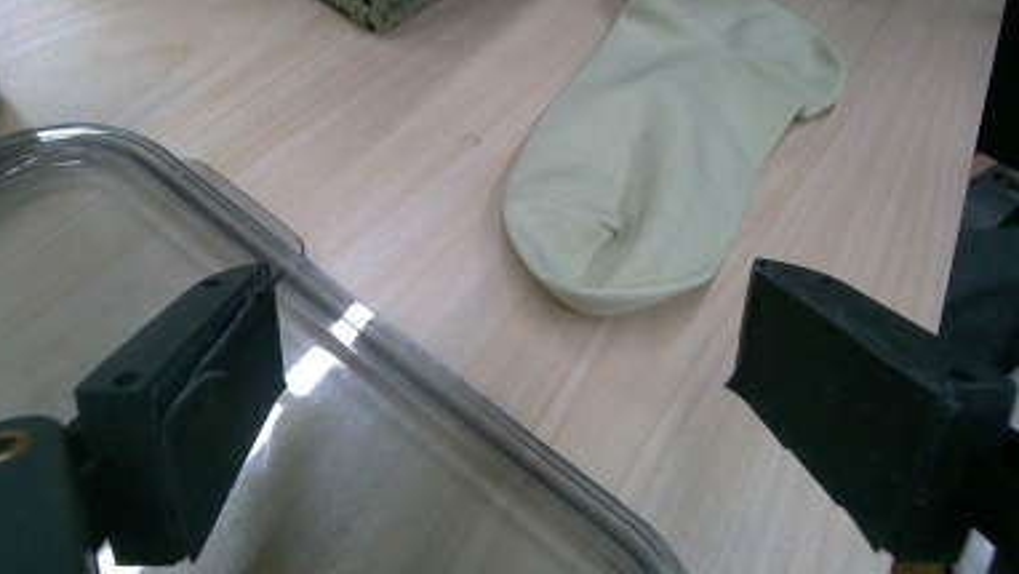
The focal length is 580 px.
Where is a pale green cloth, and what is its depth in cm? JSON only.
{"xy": [705, 70], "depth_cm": 22.7}
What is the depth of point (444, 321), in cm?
14.8
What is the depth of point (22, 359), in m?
0.123
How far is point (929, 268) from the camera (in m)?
0.194
